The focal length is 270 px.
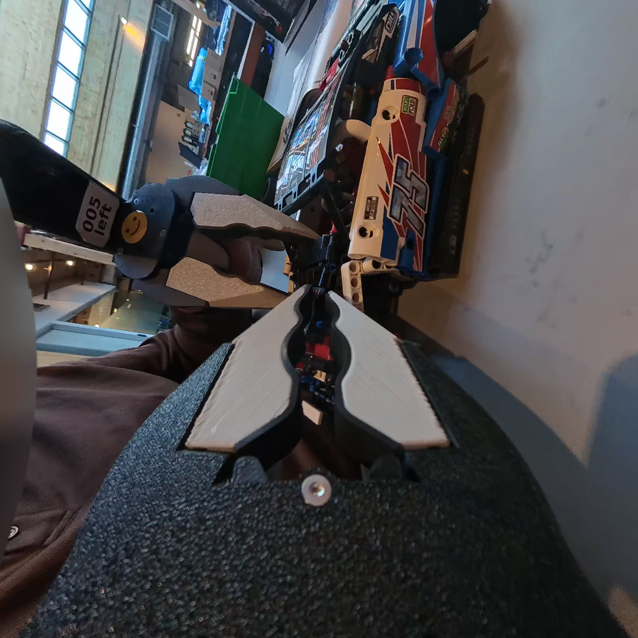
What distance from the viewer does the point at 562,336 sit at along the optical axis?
0.314ft

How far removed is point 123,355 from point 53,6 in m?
6.211

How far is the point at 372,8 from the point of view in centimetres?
15.6

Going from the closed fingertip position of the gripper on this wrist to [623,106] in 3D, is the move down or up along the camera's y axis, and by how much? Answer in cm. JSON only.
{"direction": "up", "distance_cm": 6.1}

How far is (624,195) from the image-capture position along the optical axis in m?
0.090

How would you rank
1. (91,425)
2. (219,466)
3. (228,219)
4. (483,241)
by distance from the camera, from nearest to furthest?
(219,466) → (483,241) → (228,219) → (91,425)

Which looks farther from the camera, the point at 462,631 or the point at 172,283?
the point at 172,283

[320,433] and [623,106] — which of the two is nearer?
[623,106]

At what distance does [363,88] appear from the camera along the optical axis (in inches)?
5.68

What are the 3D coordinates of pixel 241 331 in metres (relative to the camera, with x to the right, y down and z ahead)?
(-0.111, 0.018, 0.384)

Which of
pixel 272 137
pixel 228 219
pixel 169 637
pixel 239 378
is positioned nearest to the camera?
pixel 169 637

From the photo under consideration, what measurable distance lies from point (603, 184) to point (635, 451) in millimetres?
88

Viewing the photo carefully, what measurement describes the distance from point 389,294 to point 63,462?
0.294 meters

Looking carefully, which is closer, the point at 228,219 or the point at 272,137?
the point at 228,219

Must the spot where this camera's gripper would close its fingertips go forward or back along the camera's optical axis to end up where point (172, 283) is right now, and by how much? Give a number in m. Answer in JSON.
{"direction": "forward", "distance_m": 0.037}

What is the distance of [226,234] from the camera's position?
19.2cm

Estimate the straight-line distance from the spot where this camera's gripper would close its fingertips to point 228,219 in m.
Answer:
0.087

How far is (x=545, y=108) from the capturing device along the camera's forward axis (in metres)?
0.117

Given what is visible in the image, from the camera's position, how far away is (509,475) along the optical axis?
58 mm

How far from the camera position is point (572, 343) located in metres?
0.093

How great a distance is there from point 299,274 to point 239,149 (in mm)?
405

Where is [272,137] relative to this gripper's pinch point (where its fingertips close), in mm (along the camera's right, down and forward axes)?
(-84, -317, 336)

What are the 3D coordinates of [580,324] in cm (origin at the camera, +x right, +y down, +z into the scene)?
(9.0, 0.2, 9.2)

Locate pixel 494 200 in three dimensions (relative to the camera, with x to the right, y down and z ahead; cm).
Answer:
(8.4, -5.6, 12.7)

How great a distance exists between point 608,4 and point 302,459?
31.2 centimetres

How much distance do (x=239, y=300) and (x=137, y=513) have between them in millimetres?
134

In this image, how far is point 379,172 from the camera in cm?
13.1
